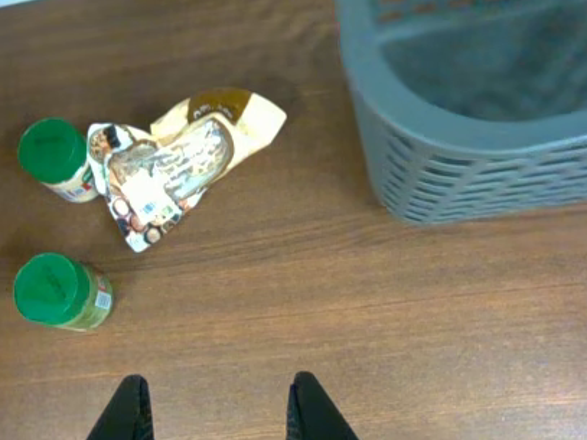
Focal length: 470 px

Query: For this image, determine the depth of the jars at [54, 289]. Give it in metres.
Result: 0.413
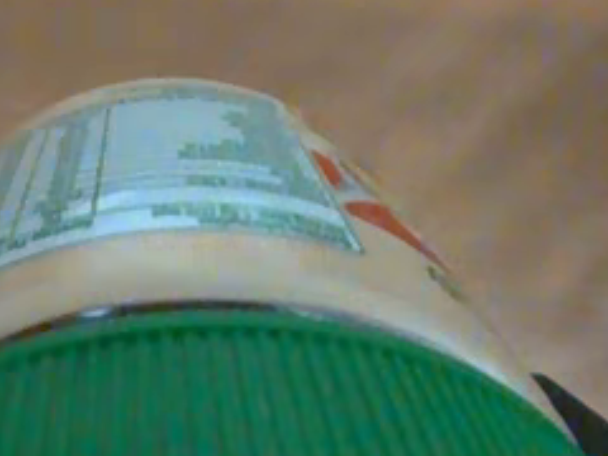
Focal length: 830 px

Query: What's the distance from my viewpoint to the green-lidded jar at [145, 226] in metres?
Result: 0.070
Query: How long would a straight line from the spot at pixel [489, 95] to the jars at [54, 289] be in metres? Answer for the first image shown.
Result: 0.474
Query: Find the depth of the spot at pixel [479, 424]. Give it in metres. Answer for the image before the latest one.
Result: 0.432
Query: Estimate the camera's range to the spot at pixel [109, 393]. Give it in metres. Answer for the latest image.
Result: 0.056
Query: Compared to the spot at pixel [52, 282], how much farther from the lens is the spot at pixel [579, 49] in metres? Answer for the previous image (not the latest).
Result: 0.102
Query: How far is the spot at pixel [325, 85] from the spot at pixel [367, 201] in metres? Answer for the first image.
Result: 0.150
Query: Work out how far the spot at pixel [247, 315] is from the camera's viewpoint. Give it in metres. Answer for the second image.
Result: 0.063
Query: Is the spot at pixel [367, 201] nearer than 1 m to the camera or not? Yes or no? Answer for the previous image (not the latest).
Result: Yes
